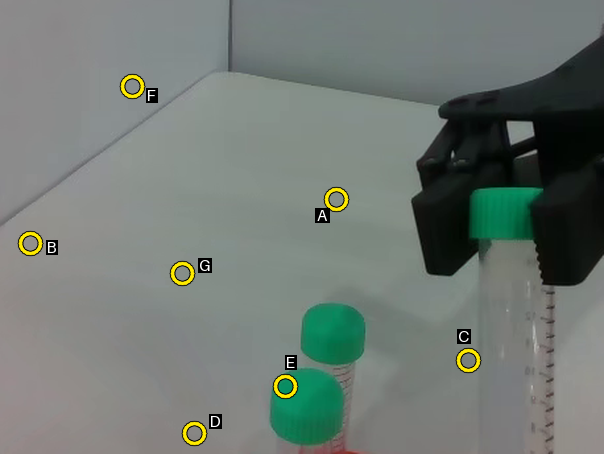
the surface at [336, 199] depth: 591 mm
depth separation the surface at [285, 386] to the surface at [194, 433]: 145 mm
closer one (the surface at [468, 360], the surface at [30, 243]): the surface at [468, 360]
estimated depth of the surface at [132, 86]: 651 mm
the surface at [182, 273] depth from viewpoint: 490 mm
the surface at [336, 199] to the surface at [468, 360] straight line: 190 mm
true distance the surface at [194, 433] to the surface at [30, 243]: 196 mm
